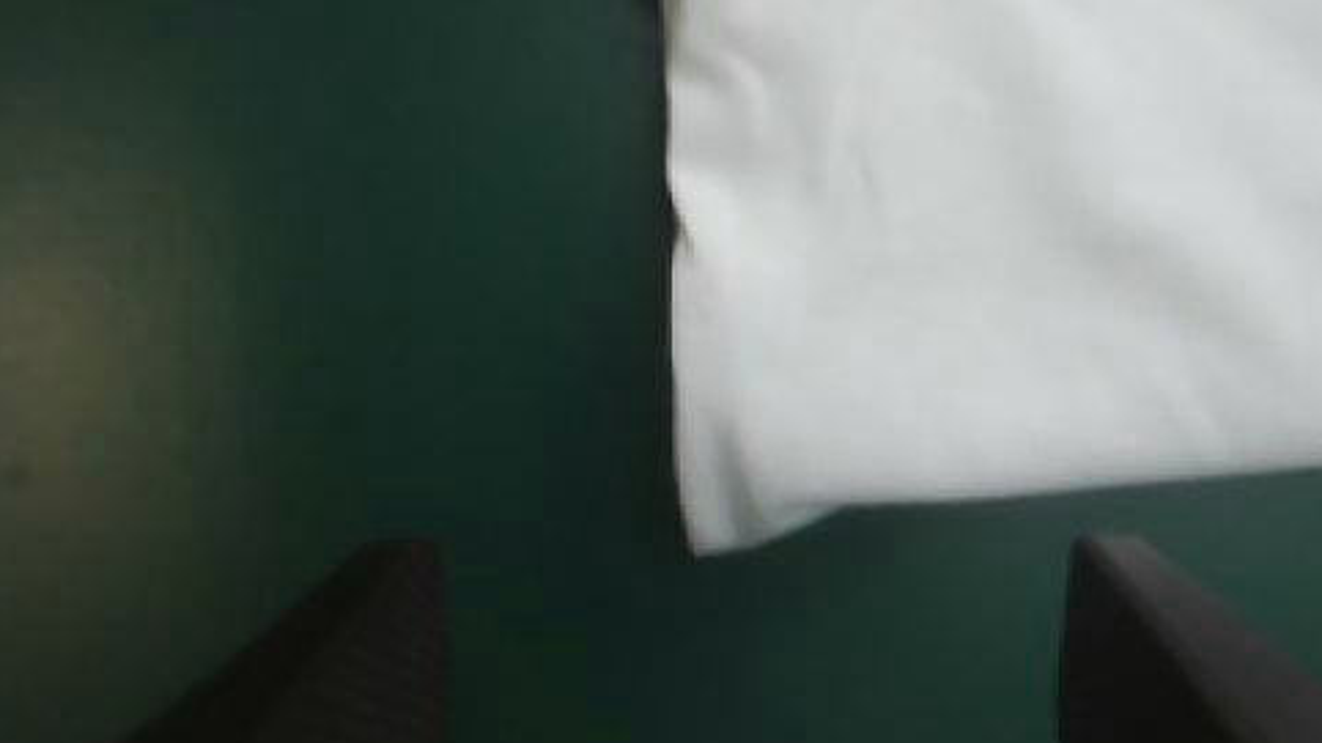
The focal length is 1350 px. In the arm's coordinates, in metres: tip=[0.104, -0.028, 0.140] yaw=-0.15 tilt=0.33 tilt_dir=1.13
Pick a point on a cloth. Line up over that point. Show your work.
Cloth: at (1156, 50)
Going straight down, the gripper lands at: (718, 490)
Gap right in the image ≈ 0.065 m
Gap up in the image ≈ 0.059 m
Image right, in the arm's axes = (cos(yaw), sin(yaw)) = (cos(-0.15), sin(-0.15)) = (0.989, -0.149)
Image up, in the arm's axes = (-sin(yaw), cos(yaw)) = (0.149, 0.989)
Move = gap right × image right + gap up × image up = 0.065 × (0.989, -0.149) + 0.059 × (0.149, 0.989) = (0.073, 0.049) m
Target = tip + move = (0.104, -0.028) + (0.073, 0.049) = (0.177, 0.021) m
Length of the move = √(0.073² + 0.049²) = 0.088 m
Lined up to begin with (within 0.02 m)? 0.088 ≥ 0.02, so no
